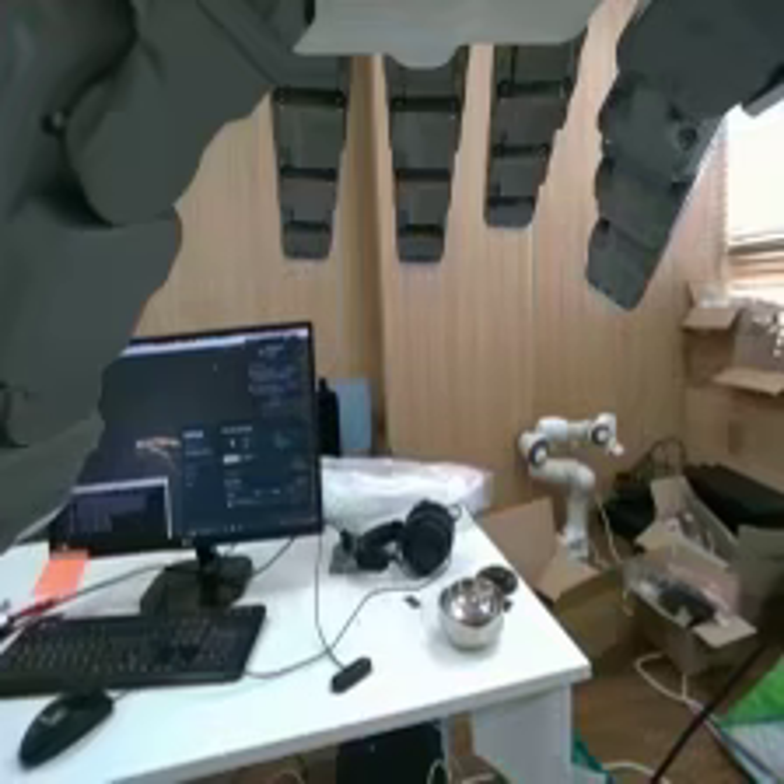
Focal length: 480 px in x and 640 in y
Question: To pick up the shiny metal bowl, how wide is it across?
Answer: about 101 mm

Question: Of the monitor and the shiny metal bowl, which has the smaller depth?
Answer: the shiny metal bowl

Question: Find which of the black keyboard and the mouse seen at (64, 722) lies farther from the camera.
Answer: the black keyboard

